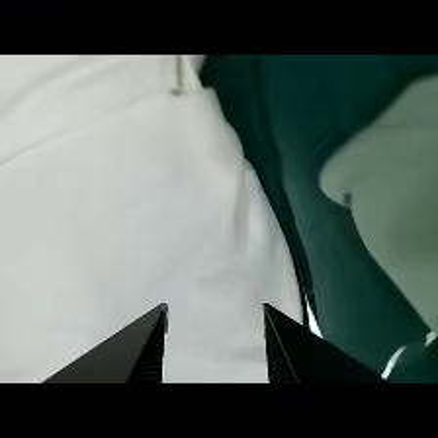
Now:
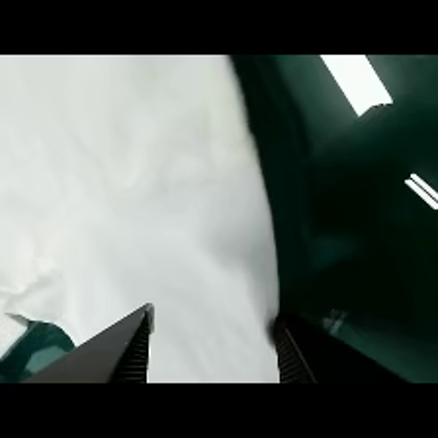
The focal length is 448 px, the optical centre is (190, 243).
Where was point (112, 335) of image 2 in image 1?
on the gripper
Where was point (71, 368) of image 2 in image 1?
on the gripper
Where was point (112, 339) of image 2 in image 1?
on the gripper
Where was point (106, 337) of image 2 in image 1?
on the gripper
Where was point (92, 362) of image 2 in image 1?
on the gripper
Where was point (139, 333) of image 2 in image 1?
on the gripper
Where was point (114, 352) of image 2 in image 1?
on the gripper
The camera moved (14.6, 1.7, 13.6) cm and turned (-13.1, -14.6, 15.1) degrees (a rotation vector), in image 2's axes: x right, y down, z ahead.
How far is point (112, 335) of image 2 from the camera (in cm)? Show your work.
Match in image 1: it moves with the camera, so can't triangulate
Depth by eye ≈ 16.1 cm
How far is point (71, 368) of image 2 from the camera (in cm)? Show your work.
Match in image 1: it moves with the camera, so can't triangulate
Depth by eye ≈ 13.5 cm
